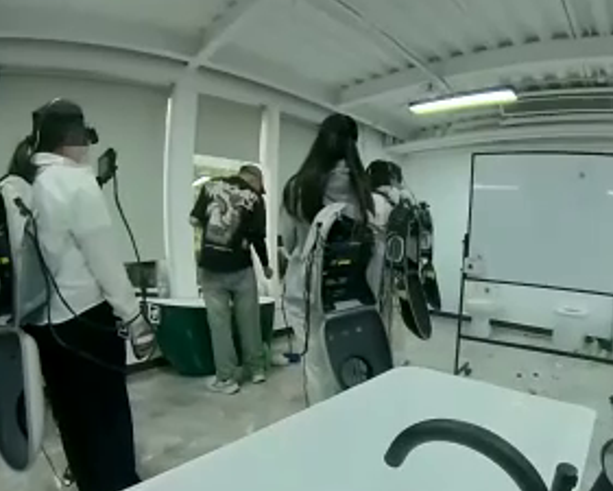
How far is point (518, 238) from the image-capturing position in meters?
1.790

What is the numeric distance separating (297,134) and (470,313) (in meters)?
2.826

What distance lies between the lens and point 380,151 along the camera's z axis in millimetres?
4575

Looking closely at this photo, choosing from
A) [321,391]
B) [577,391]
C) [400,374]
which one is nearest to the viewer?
[400,374]

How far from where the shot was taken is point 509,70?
95.13 inches

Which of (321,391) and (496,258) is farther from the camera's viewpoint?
(496,258)

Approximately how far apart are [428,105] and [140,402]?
11.547ft

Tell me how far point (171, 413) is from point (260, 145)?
2.658 m

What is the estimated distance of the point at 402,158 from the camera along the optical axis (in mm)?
4665

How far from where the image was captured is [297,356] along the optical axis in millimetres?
2814

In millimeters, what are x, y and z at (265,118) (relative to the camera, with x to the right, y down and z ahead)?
(-457, -1305, 3648)

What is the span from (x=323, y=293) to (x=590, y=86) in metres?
3.314

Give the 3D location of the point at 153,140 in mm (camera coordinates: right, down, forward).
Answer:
(-1336, -930, 3052)

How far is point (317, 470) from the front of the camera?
59.4cm

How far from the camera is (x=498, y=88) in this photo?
2619 mm

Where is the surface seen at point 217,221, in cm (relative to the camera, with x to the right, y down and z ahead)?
(-57.3, -16.1, 228.6)

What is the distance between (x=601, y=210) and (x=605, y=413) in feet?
4.249

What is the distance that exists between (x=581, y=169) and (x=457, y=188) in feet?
8.122

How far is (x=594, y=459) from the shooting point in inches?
36.68

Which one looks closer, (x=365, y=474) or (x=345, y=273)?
(x=365, y=474)

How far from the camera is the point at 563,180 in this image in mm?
1607

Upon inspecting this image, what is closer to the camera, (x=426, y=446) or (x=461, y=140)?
(x=426, y=446)

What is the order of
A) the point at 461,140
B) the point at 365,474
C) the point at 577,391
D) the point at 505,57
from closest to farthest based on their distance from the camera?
the point at 365,474 < the point at 577,391 < the point at 505,57 < the point at 461,140
